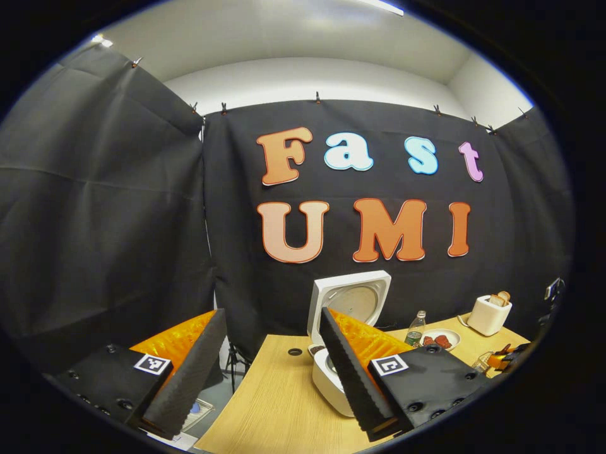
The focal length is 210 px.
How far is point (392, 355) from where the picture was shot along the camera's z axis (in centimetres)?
7.6

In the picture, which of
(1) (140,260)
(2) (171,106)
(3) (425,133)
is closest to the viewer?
(1) (140,260)

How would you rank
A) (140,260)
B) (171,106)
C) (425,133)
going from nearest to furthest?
1. (140,260)
2. (171,106)
3. (425,133)

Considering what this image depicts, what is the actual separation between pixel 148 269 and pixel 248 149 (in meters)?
0.79

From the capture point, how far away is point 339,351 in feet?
0.31

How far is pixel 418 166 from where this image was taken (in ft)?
2.67

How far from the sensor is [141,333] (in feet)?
1.28

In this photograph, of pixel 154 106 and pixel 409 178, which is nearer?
pixel 154 106

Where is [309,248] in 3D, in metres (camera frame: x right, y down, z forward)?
(0.031, 0.110, 0.894)

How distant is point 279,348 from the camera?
0.69m

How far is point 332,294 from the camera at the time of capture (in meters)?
0.46

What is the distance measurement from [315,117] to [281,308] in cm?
112.9

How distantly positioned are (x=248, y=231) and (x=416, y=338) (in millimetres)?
920

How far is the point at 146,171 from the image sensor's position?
523 mm

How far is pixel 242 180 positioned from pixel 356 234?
62.7cm

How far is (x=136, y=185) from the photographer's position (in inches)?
18.70

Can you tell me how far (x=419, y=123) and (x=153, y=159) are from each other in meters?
1.27

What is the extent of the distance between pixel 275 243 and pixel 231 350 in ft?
2.60

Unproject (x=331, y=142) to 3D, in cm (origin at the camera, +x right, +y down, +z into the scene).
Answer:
(15.0, -45.8, 88.6)

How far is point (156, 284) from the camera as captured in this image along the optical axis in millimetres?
519

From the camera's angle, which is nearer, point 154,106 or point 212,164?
point 154,106

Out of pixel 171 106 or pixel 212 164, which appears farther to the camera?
pixel 212 164

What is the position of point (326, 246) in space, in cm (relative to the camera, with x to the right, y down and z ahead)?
(10.3, 9.6, 88.1)
